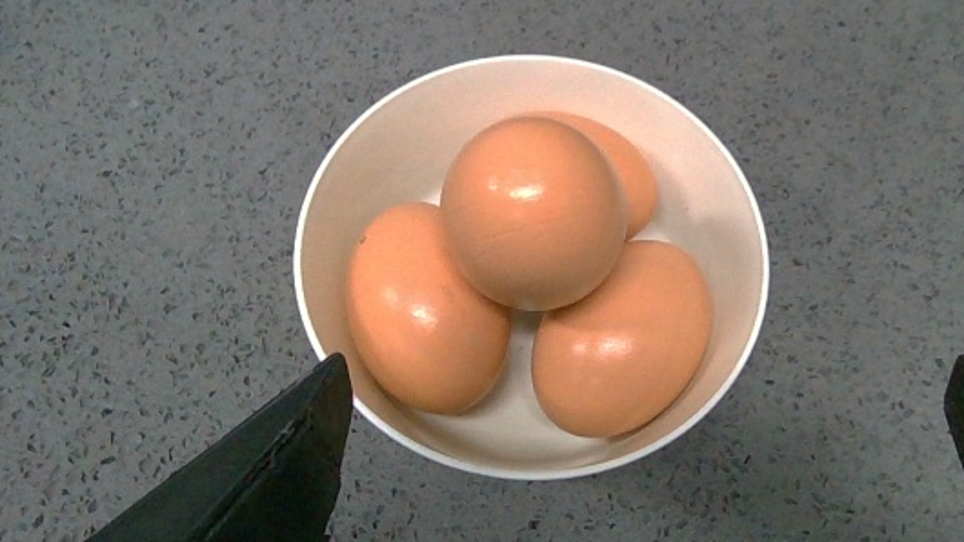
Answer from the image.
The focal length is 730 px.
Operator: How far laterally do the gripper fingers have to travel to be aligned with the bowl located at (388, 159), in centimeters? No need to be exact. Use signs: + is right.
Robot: -6
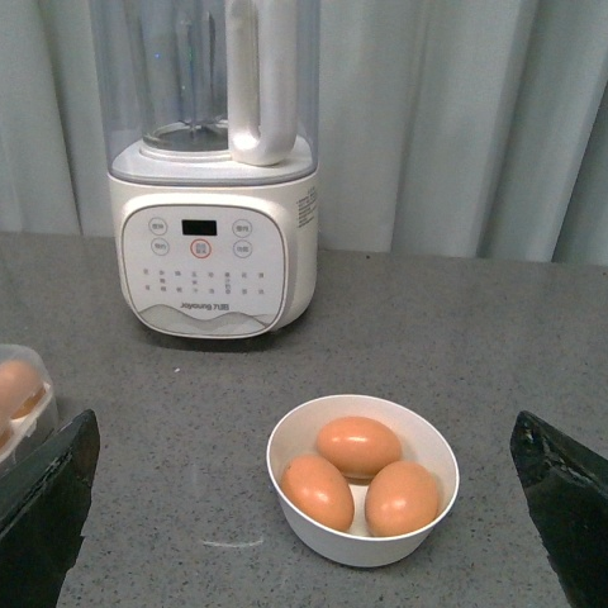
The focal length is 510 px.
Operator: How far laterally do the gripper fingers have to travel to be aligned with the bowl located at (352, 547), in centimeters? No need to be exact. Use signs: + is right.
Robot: +5
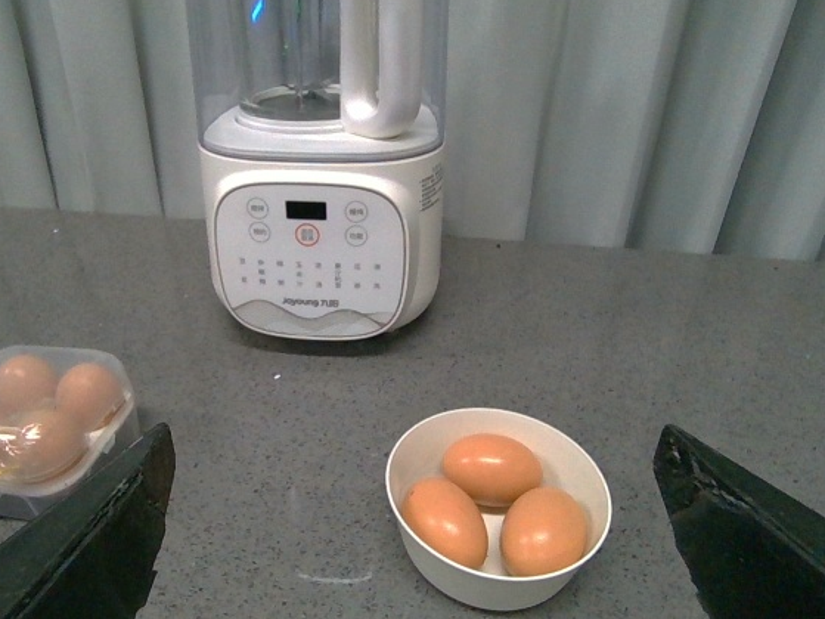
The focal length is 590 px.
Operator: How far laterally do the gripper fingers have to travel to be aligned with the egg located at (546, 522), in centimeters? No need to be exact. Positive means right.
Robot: +9
